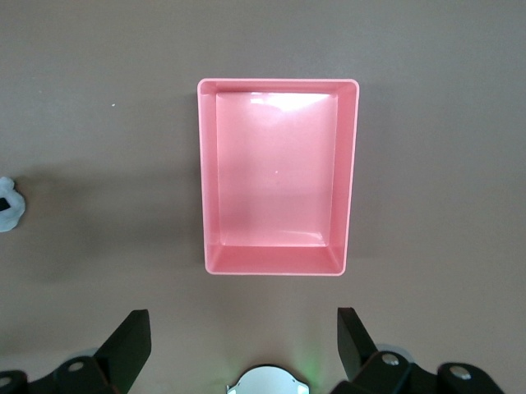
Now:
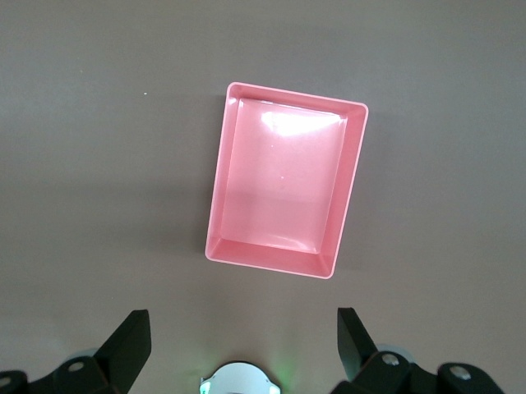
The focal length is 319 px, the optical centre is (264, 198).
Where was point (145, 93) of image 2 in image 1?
[113, 105]
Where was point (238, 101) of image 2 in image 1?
[214, 97]
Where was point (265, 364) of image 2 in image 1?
[289, 365]
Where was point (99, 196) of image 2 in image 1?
[87, 221]
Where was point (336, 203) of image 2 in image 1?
[338, 192]
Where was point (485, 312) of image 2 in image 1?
[516, 281]
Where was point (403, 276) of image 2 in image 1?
[422, 256]
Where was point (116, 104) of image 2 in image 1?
[85, 121]
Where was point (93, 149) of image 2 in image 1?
[71, 173]
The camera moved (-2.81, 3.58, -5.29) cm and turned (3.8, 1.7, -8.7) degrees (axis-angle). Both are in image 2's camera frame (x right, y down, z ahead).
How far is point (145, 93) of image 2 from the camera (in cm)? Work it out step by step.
In image 1: (113, 105)
Lens distortion: small
With the camera's turn undone = (113, 105) rotated by (-3.8, -1.7, 8.7) degrees = (119, 104)
Disparity in x = 119 - 145 = -26 px
Pixels from centre = 119 - 264 = -145 px
Depth = (focal length * move right - pixels from centre * move ahead) / disparity = (319 * (-2.81) - (-145) * (-5.29)) / (-26) = (-896.39 - 767.05) / (-26) = -1663.44 / (-26) = 64.0 cm
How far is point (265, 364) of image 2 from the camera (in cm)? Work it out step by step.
In image 1: (289, 365)
Lens distortion: small
With the camera's turn undone = (289, 365) rotated by (-3.8, -1.7, 8.7) degrees = (252, 394)
Disparity in y = 394 - 364 = 30 px
Pixels from centre = 394 - 198 = 196 px
Depth = (focal length * move down - pixels from centre * move ahead) / disparity = (319 * 3.58 - 196 * (-5.29)) / 30 = (1142.02 - (-1036.84)) / 30 = 2178.86 / 30 = 72.6 cm
